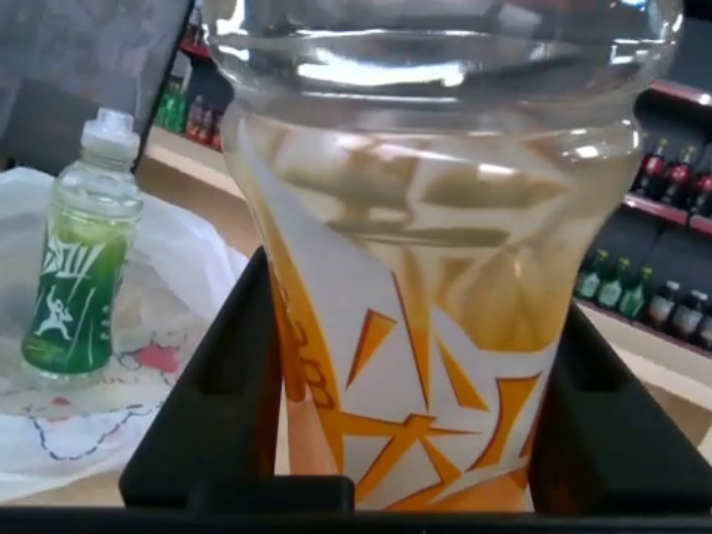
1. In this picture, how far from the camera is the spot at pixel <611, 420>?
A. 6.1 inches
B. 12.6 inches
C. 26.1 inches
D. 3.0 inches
D
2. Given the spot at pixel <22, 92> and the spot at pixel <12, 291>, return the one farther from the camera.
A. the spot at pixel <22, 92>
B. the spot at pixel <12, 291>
A
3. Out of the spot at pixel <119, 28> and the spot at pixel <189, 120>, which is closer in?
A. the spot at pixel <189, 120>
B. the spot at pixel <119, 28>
B
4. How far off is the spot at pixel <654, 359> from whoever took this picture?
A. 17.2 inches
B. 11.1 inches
A
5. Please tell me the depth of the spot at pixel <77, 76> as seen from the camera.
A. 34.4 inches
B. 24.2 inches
B
